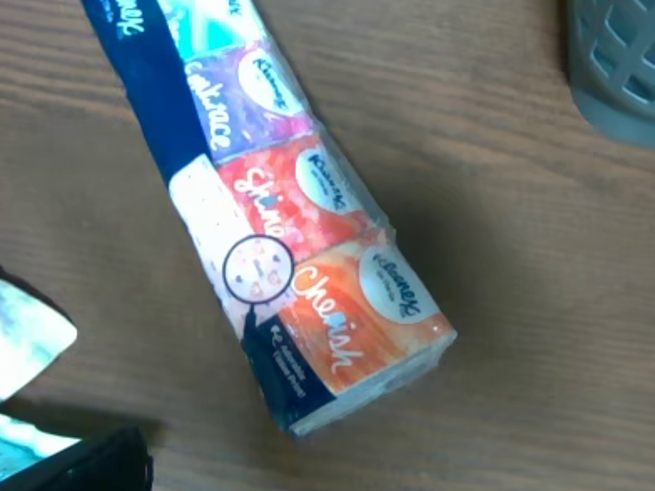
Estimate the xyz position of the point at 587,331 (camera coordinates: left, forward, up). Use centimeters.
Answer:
(-13.1, 25.7, -4.4)

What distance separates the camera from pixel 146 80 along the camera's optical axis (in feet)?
0.82

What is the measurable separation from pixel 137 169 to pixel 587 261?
24.0 cm

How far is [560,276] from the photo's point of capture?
269 millimetres

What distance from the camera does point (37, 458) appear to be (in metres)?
0.22

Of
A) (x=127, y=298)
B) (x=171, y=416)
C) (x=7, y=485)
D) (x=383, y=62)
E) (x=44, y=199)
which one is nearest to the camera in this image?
(x=7, y=485)

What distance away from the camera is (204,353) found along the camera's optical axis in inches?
10.12

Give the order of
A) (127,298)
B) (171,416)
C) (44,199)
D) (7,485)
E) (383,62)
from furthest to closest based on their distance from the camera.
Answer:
1. (383,62)
2. (44,199)
3. (127,298)
4. (171,416)
5. (7,485)

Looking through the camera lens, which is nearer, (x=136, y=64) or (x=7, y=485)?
(x=7, y=485)

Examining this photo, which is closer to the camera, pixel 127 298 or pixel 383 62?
pixel 127 298

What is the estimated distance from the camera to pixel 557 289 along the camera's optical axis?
0.27m

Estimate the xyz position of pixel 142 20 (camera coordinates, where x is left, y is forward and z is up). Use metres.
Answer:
(0.081, 0.261, 0.100)

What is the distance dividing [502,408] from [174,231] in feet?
0.59

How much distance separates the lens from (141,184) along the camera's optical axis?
0.29 m

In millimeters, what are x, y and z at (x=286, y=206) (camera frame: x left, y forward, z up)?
(15, 221, 15)

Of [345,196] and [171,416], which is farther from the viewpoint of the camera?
[171,416]

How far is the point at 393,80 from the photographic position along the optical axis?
32.0 cm

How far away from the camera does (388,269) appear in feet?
0.69

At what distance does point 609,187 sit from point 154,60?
0.792 ft

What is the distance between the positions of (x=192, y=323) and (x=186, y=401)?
1.41 inches

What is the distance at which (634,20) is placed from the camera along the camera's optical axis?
23.1cm

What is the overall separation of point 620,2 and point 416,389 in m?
0.20

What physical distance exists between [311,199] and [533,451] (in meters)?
0.15
